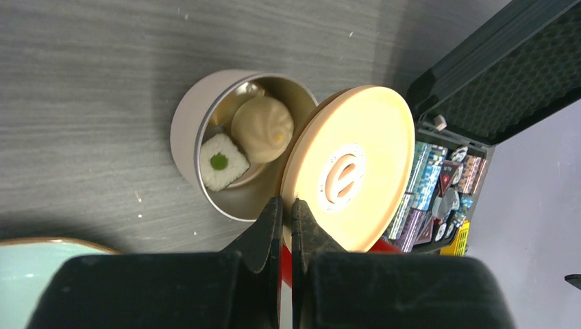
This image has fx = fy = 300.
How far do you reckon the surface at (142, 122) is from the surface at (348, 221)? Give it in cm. around 16.7 centimeters
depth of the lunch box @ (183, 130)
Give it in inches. around 8.2 inches
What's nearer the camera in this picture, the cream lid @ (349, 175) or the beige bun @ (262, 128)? the cream lid
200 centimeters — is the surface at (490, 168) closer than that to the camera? yep
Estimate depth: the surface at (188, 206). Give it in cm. around 26.9 centimeters
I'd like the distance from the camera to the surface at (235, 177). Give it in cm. around 24.3 centimeters
